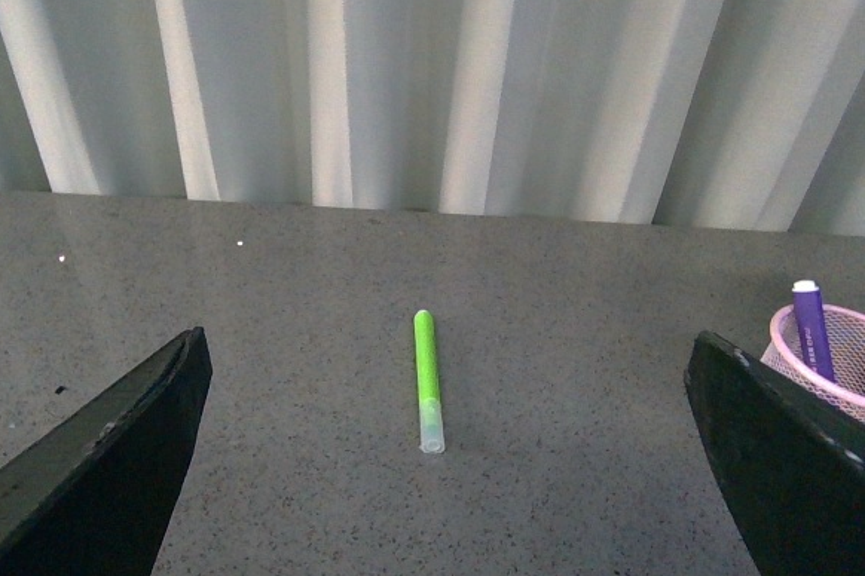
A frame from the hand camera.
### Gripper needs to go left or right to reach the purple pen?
right

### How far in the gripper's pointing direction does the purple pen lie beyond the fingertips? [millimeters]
234

